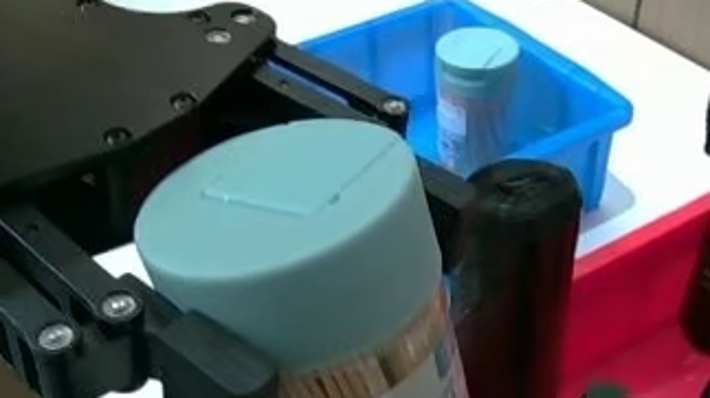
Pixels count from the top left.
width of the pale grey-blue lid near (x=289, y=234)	4.4 cm.
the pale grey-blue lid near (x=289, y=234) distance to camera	13.0 cm.
